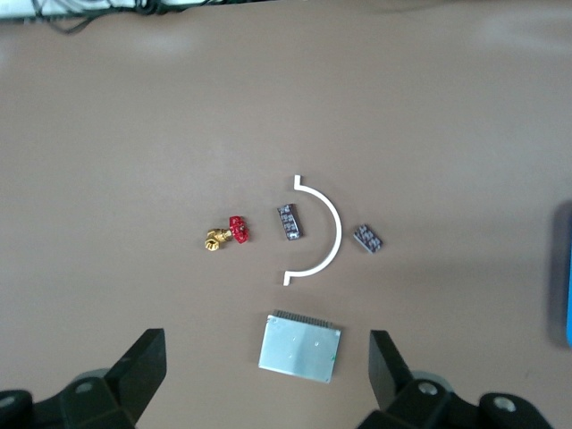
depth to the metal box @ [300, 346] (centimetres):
61.2
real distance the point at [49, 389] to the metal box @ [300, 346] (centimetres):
53.2
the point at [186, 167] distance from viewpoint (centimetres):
65.1
